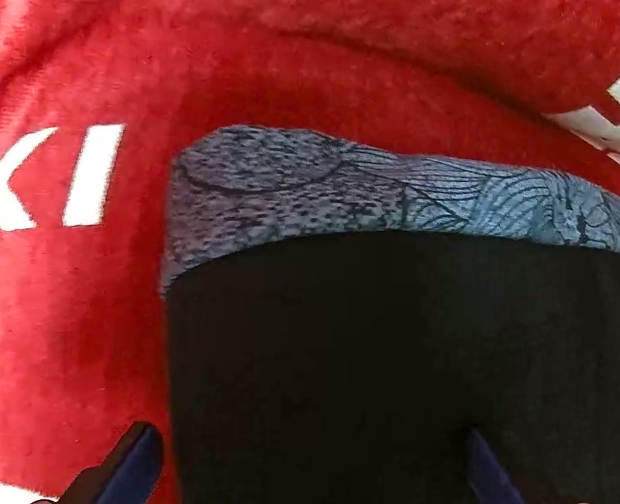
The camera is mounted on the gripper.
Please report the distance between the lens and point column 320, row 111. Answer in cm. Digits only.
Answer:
19.8
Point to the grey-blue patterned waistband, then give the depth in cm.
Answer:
column 402, row 192, 10.8cm
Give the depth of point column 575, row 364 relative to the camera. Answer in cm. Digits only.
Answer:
12.6
